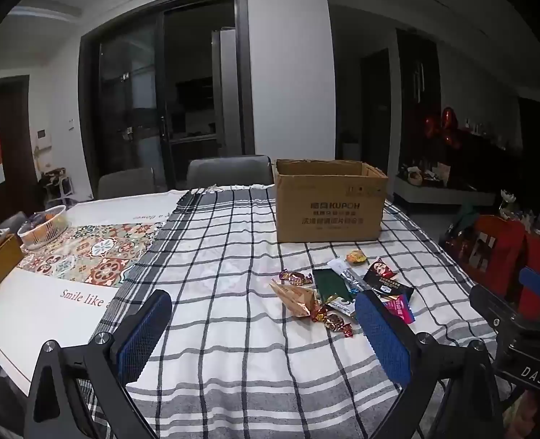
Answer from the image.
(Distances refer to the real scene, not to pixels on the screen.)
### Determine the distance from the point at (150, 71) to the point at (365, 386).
The distance is about 2.08m.

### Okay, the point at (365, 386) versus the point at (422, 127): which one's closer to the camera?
I'd say the point at (365, 386).

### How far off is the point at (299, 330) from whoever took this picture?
That's 0.28m.

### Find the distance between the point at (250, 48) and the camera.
It's about 1.21m away.

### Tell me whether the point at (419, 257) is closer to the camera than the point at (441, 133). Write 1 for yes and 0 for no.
1

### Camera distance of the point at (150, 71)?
Depth: 1.30m.

